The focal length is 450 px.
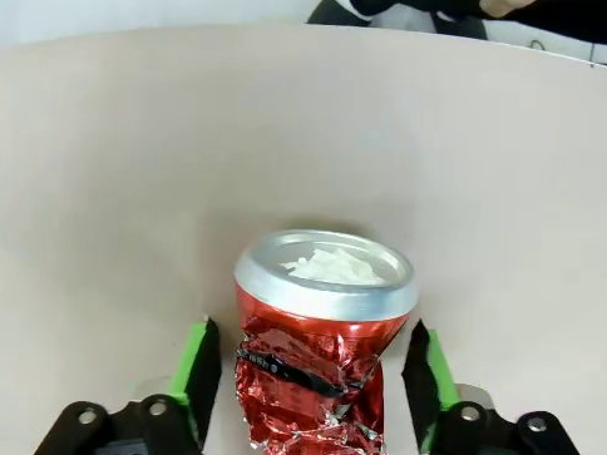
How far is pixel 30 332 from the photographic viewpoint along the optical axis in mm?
146

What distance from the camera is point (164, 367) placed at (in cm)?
15.7

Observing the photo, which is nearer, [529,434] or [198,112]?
[529,434]

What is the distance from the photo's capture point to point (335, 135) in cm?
14.1

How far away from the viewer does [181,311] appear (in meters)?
0.151

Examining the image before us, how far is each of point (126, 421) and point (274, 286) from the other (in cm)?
4.9

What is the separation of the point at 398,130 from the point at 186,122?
0.219ft

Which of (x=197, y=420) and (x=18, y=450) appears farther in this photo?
(x=18, y=450)

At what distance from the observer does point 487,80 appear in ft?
0.462

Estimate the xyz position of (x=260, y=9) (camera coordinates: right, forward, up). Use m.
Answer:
(-0.086, 0.876, 0.457)

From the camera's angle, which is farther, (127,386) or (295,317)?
(127,386)

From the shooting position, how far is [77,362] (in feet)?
0.499

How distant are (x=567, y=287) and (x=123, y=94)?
0.184m

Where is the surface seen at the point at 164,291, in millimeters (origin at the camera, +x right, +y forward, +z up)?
(-47, 148, -22)

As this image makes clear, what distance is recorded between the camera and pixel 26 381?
15.2 cm

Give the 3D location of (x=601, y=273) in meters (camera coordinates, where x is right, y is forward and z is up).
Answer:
(0.131, 0.170, -0.019)

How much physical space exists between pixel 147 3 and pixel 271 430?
95.6cm

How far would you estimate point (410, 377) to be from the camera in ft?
0.443

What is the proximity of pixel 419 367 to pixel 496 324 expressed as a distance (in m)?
0.059

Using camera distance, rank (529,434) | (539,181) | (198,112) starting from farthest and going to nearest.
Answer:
(539,181) → (198,112) → (529,434)

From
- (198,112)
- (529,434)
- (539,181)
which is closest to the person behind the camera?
(529,434)

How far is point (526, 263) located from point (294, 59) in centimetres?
11.5

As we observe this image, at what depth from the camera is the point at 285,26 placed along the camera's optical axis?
13.0 centimetres
